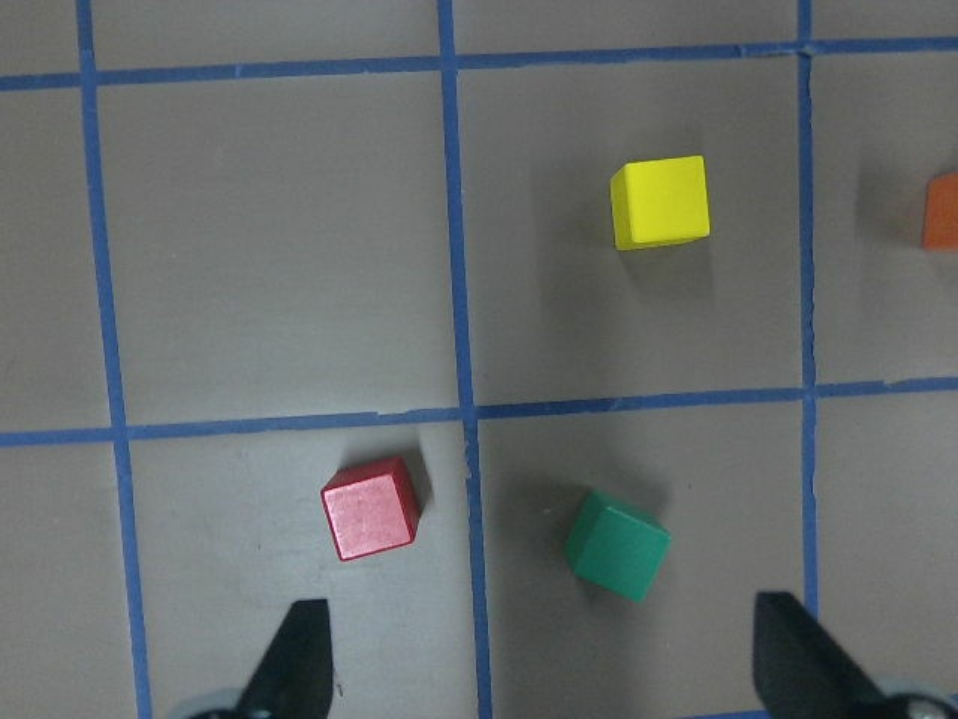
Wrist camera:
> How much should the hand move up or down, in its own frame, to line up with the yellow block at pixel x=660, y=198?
13 centimetres up
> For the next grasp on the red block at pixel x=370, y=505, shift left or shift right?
left
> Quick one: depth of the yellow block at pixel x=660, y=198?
approximately 43 centimetres
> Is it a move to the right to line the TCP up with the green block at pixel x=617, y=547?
yes
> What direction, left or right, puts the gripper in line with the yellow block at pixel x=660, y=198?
right
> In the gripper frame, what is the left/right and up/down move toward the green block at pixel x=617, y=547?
7 centimetres right, then 9 centimetres down
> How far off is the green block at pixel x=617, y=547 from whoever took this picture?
approximately 44 centimetres
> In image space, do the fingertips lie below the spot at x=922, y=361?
yes
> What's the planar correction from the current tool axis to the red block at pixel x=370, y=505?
8 centimetres left, then 6 centimetres down
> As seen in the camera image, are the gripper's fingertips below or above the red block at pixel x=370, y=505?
below
